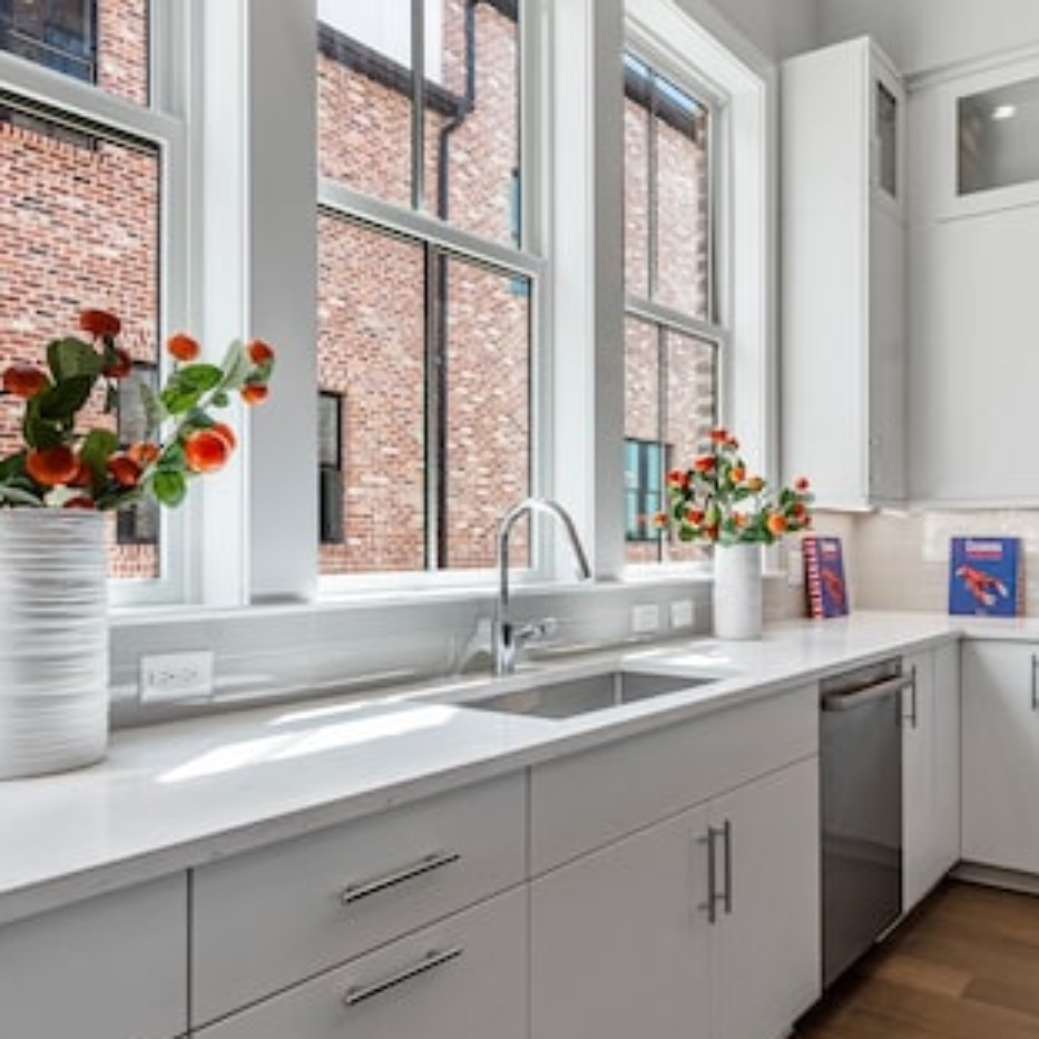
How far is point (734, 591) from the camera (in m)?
2.871
